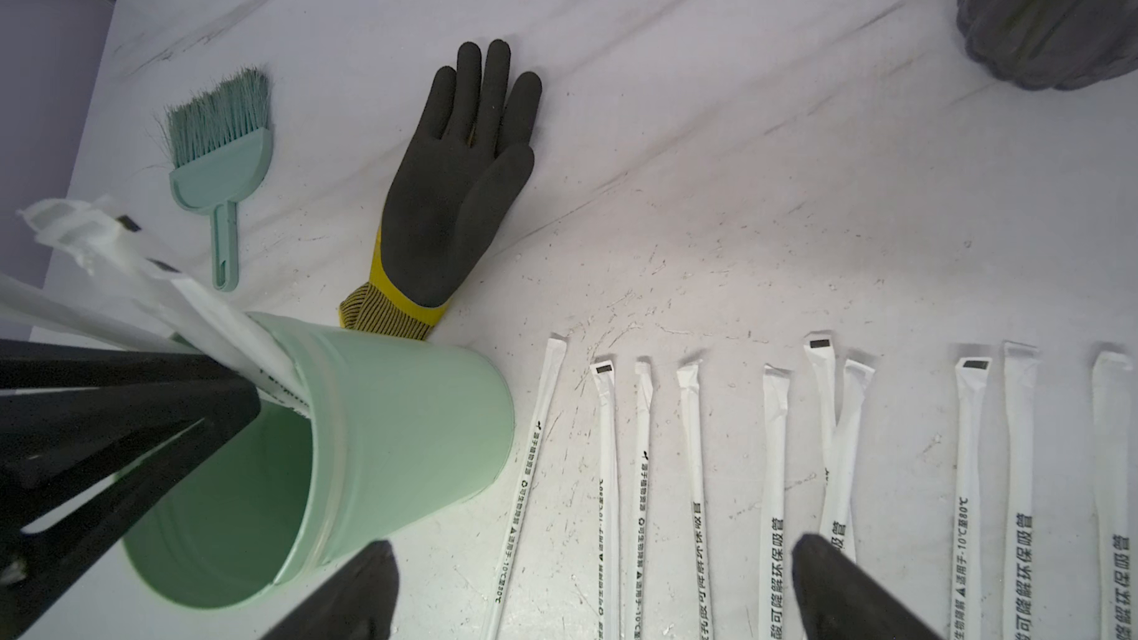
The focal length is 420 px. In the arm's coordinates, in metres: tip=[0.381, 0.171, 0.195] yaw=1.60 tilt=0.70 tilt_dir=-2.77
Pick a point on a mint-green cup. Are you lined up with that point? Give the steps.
Mint-green cup: at (355, 487)
Where the gripper would land if lowered vertically: (670, 466)
Error right in the image ≈ -0.105 m
Error up in the image ≈ 0.004 m
Image right, in the arm's axes = (cos(yaw), sin(yaw)) = (cos(1.60), sin(1.60)) = (-0.029, 1.000)
Image up, in the arm's axes = (-sin(yaw), cos(yaw)) = (-1.000, -0.029)
Move = error right * image right + error up * image up = -0.105 * (-0.029, 1.000) + 0.004 * (-1.000, -0.029) = (-0.001, -0.105) m
Target = tip + move = (0.381, 0.171) + (-0.001, -0.105) = (0.380, 0.066) m
Distance to move = sqrt((-0.001)^2 + (-0.105)^2) = 0.105 m
Lined up (within 0.02 m)? 0.105 >= 0.02, so no
